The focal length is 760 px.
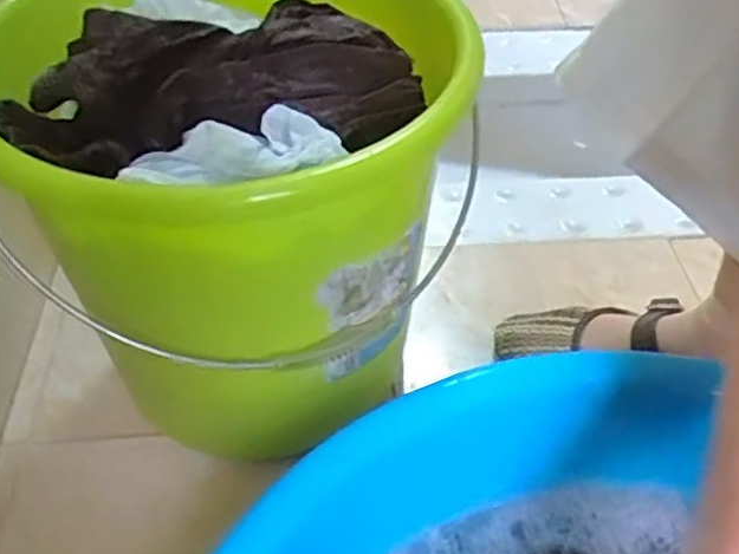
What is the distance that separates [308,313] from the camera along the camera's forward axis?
18.36 inches

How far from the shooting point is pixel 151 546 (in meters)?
0.55

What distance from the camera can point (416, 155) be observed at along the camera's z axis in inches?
15.96

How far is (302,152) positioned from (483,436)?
0.643ft

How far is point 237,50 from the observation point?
462mm

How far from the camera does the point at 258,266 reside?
413mm

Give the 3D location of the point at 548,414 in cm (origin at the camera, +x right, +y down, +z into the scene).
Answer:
(10.7, 8.2, 45.7)

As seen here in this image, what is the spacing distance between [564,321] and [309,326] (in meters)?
0.27

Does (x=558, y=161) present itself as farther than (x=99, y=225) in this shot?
Yes

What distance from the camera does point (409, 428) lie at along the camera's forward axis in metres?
0.43

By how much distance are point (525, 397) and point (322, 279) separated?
5.47 inches

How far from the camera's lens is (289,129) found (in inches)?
17.05

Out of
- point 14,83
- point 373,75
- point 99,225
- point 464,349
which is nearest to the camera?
point 99,225

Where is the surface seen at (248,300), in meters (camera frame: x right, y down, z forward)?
(-0.070, 0.014, 0.442)

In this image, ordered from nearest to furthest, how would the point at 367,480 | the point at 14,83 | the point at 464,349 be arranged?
the point at 367,480 → the point at 14,83 → the point at 464,349

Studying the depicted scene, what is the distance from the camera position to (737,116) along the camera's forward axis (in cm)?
44.7

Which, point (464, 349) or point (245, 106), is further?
point (464, 349)

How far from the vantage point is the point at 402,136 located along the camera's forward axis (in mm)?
397

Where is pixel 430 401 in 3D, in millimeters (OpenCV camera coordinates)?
(35, 71, 439)

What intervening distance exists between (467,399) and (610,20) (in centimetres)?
23.8

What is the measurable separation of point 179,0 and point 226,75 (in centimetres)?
12.1

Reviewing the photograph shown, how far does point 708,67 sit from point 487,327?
324 millimetres

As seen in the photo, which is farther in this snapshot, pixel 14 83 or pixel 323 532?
pixel 14 83
